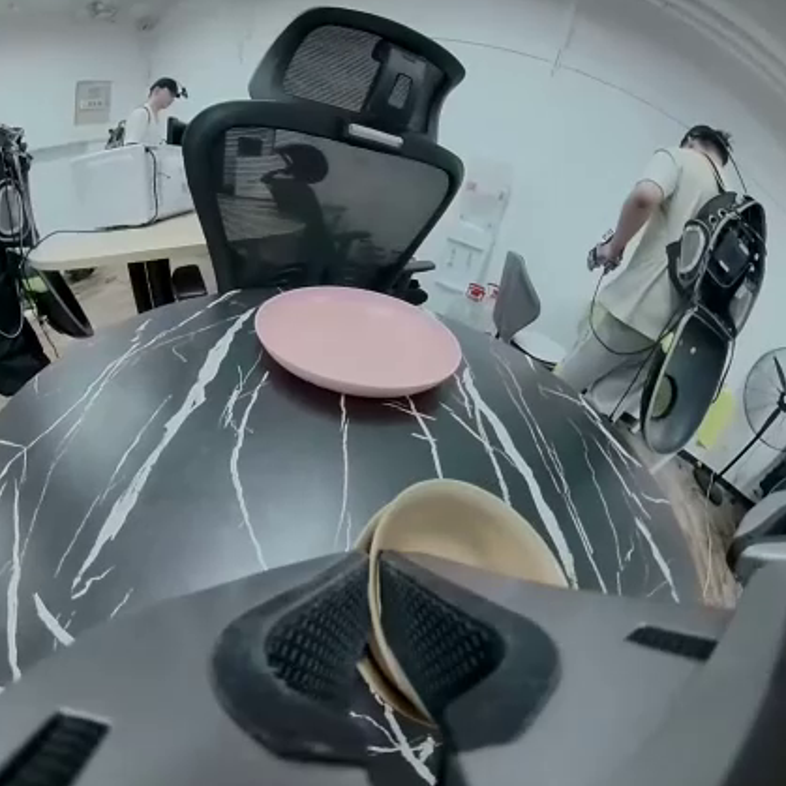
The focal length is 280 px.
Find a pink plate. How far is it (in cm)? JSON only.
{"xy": [357, 342], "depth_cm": 35.2}
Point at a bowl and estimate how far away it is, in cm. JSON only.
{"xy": [471, 524], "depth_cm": 14.5}
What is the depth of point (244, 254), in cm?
43.9
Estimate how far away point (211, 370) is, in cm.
27.1
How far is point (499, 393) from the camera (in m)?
0.348
